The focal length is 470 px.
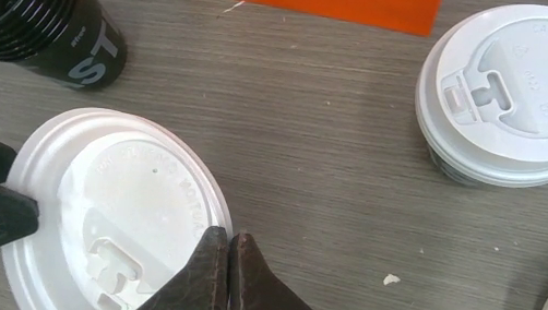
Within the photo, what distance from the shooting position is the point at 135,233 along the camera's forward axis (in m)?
0.16

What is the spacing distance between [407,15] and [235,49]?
0.426ft

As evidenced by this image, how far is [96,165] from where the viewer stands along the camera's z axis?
16.2 cm

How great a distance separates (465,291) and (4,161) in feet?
0.89

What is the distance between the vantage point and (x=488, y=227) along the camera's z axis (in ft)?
1.01

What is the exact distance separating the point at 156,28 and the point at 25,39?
0.13 meters

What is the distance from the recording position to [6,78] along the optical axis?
41.7cm

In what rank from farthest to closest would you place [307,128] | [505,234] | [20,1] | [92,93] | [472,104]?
[92,93] → [307,128] → [505,234] → [20,1] → [472,104]

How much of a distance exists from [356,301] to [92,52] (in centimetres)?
25.5

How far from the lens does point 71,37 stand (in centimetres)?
31.1

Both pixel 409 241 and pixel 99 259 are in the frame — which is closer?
pixel 99 259

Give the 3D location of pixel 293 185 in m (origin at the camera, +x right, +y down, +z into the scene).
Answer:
(0.013, 0.022, 0.340)

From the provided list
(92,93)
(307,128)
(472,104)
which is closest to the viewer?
(472,104)

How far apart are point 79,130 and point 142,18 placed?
0.892 feet

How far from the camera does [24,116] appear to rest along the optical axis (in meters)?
0.40

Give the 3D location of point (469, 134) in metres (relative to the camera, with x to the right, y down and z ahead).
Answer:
(0.088, -0.009, 0.221)

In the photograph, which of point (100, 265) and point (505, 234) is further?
point (505, 234)

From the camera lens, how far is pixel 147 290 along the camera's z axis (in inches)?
6.14

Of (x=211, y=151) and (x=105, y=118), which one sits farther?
(x=211, y=151)

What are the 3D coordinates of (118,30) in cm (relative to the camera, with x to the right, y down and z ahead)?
(-12.5, -10.0, 37.8)

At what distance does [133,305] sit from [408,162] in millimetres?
226

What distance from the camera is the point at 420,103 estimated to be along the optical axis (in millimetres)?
244

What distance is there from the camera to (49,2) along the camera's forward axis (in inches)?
11.10
